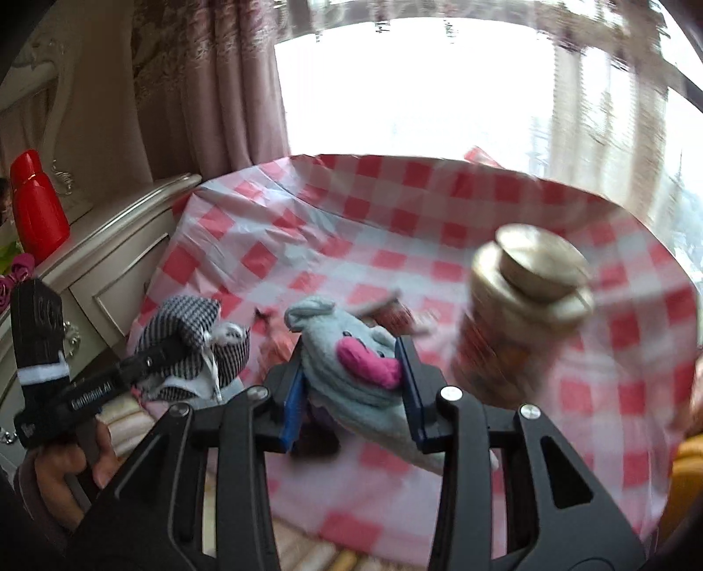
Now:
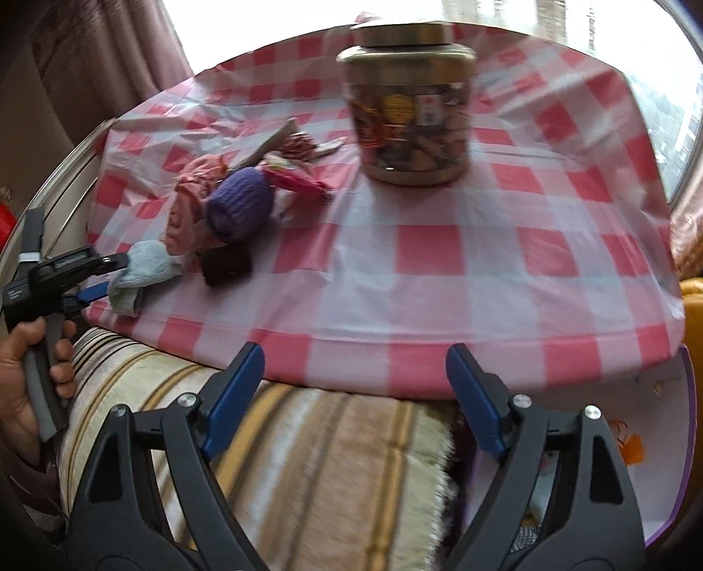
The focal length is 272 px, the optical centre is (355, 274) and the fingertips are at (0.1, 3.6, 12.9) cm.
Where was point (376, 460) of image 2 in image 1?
out of view
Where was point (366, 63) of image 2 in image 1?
[499, 301]
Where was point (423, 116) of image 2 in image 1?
[528, 366]
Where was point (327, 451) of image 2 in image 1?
out of view
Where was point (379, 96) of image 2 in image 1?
[500, 340]
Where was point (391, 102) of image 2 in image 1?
[509, 351]
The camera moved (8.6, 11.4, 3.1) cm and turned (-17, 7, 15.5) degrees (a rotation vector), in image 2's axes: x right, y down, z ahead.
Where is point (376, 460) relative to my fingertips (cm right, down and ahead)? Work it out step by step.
Same point in image 1: out of view, so can't triangulate
Estimated depth ≈ 12.1 cm
Right of the camera ≈ 1.1 cm
Down from the camera ≈ 10.0 cm
Offset = (right, down, depth) − fingertips = (1.1, 10.0, 12.1) − (0.1, 3.6, 12.9) = (1.0, 6.4, -0.8) cm
Between the fingers? no
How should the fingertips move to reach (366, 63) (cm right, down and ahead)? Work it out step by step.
Same point in image 1: (499, 301)
Lens distortion: too large to triangulate
Estimated depth ≈ 17.9 cm
Right of the camera ≈ 0.9 cm
Down from the camera ≈ -18.0 cm
Offset = (right, down, depth) − fingertips = (0.9, -18.0, 17.9) − (0.1, 3.6, 12.9) = (0.8, -21.6, 5.0) cm
Between the fingers? no
